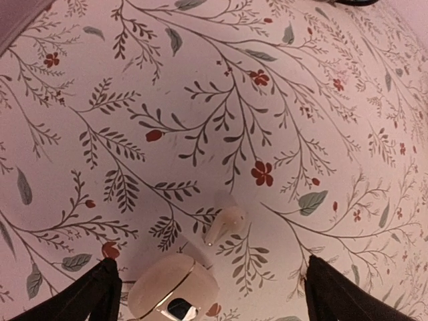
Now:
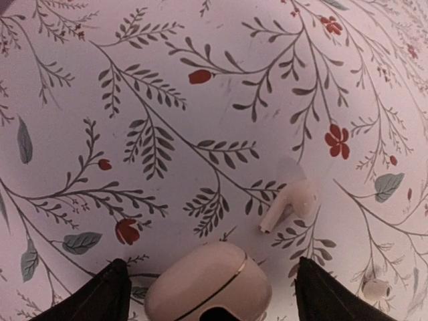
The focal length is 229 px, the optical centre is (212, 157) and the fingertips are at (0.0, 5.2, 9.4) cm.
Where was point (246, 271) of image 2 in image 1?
[195, 272]
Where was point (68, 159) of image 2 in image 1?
[62, 200]
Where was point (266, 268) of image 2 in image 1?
[214, 271]
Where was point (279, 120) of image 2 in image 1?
[213, 163]
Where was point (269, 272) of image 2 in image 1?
[216, 274]
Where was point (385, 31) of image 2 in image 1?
[311, 72]
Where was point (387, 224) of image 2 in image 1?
[315, 232]
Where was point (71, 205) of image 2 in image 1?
[67, 235]
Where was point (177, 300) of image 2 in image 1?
[150, 296]
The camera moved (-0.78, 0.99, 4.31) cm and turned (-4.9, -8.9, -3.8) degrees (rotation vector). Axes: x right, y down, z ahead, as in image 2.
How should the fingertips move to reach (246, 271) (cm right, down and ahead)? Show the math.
In image 1: (195, 272)
Lens distortion: too large to triangulate
Depth by eye ≈ 8.2 cm
Right of the camera ≈ 1.4 cm
Down from the camera ≈ 4.5 cm
Offset = (right, down, depth) - fingertips = (1.4, 4.5, 8.2) - (0.0, 5.2, 9.4) = (1.4, -0.7, -1.2) cm
Would the fingertips close on that exact spot? maybe
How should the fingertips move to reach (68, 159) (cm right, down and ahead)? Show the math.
In image 1: (62, 200)
Lens distortion: too large to triangulate
Depth by eye ≈ 9.5 cm
Right of the camera ≈ -6.9 cm
Down from the camera ≈ 0.1 cm
Offset = (right, down, depth) - fingertips = (-6.9, 0.1, 9.5) - (0.0, 5.2, 9.4) = (-6.9, -5.1, 0.1) cm
Would the fingertips close on that exact spot? no
